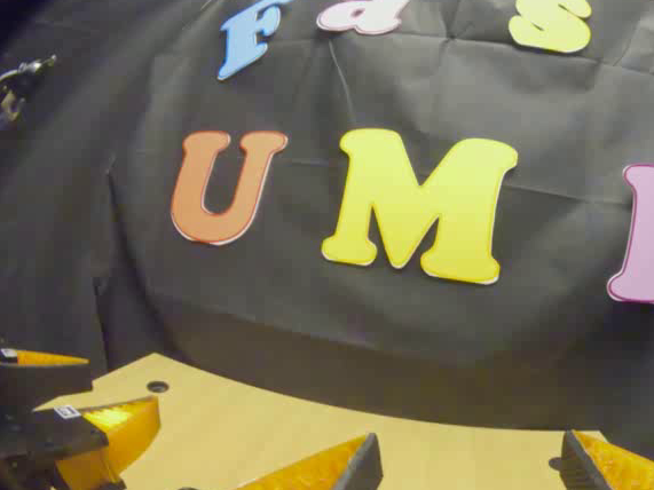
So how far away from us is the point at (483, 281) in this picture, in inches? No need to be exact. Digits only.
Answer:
25
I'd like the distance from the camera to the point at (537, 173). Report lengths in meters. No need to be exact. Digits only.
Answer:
0.61
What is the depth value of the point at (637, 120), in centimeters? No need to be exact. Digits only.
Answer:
53
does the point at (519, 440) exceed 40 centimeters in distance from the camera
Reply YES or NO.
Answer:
YES
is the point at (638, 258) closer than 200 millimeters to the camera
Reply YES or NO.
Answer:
NO
